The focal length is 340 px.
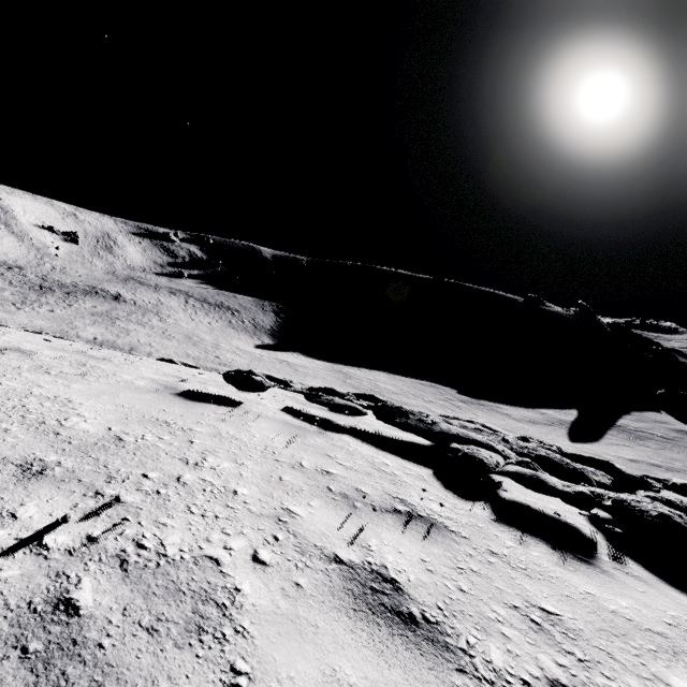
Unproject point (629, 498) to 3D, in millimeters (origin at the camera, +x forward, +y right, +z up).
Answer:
(3711, 3091, -1676)

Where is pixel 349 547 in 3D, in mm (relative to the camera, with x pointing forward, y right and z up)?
(1907, 33, -1135)

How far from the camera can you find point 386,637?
1.38 m

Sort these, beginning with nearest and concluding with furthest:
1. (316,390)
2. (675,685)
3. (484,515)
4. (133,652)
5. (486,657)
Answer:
(133,652) < (486,657) < (675,685) < (484,515) < (316,390)

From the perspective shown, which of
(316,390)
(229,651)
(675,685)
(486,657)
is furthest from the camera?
(316,390)

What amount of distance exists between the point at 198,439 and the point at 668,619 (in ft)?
11.5

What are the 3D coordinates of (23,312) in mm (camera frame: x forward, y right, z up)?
(39062, -36438, 3479)

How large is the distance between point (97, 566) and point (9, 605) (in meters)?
0.25

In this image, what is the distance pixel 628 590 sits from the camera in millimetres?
2389

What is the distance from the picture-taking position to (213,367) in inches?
1411

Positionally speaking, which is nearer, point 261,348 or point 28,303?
point 28,303

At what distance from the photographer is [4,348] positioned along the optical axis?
4699 millimetres

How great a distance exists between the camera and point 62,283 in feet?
197

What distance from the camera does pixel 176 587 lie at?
4.32 feet

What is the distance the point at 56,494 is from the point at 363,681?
159 cm

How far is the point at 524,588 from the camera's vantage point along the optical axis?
2.01 m

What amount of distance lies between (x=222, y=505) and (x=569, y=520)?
3802 mm

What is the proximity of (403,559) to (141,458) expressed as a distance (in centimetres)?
178

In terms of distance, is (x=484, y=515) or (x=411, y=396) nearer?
(x=484, y=515)

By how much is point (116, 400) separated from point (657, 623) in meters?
4.59

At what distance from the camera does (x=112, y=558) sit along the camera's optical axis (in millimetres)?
1361

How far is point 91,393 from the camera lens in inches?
141

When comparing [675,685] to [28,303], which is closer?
[675,685]
